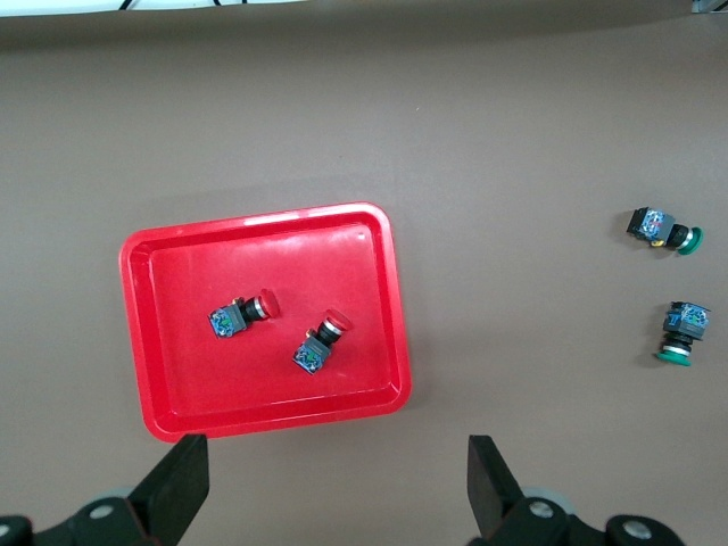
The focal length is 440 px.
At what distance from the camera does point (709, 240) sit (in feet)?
1.90

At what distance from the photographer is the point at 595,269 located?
1.892 feet

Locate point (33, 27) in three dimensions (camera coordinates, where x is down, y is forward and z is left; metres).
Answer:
(-0.313, 0.550, 0.418)

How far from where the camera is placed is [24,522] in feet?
0.33

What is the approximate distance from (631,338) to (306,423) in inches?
17.30

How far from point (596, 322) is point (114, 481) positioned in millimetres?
666

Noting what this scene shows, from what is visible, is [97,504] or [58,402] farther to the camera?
[58,402]

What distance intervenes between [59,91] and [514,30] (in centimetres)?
58.5

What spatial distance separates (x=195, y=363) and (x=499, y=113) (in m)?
0.51

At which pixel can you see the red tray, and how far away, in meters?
[182,382], 0.568 meters

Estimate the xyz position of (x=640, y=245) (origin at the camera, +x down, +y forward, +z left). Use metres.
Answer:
(-0.043, 0.577, -0.361)

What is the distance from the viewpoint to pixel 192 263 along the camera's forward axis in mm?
563

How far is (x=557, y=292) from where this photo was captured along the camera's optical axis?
0.58 m

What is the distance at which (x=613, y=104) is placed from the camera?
1.868ft

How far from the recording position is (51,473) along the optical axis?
0.57 meters

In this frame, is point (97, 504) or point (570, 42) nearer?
point (97, 504)

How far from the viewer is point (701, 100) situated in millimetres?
572
